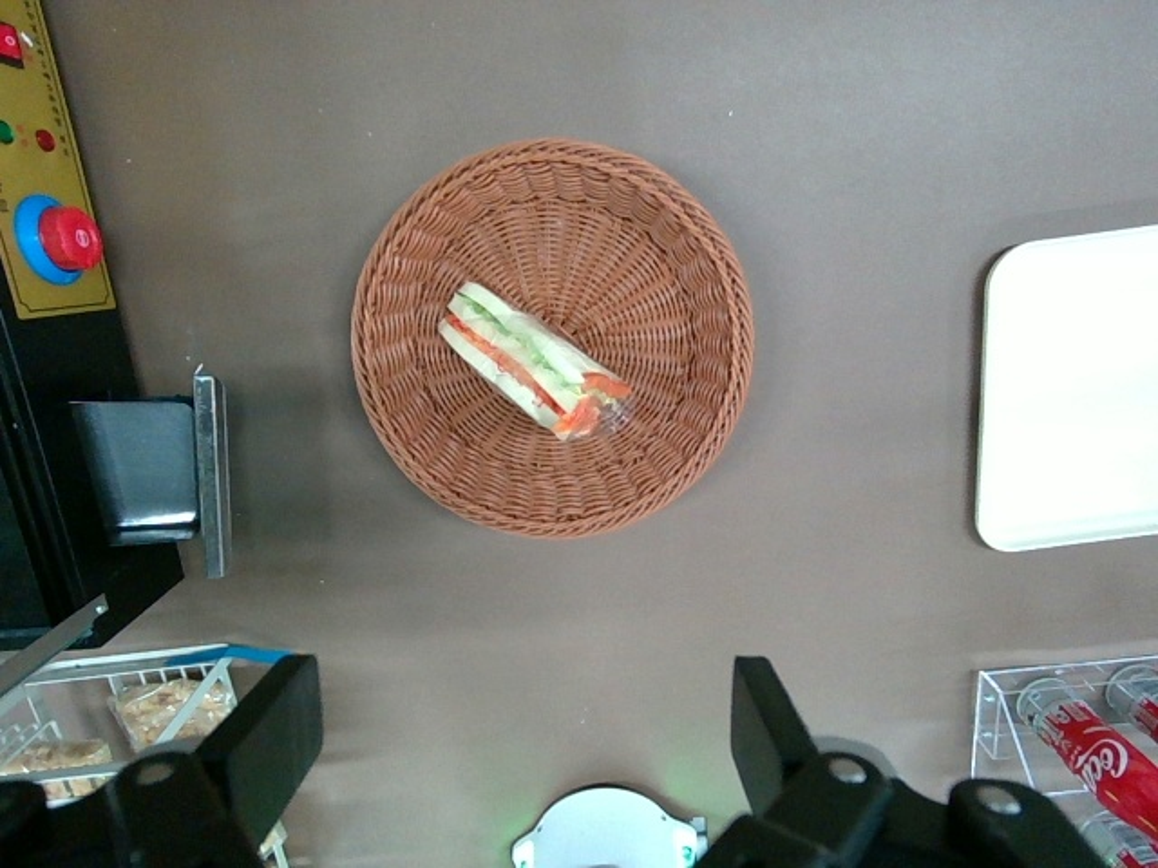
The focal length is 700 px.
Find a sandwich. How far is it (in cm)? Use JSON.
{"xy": [529, 358], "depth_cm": 47.0}
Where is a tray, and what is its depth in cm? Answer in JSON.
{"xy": [1068, 387], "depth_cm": 57.9}
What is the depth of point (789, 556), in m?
0.628
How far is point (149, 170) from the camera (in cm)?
52.5
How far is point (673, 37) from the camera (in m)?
0.501
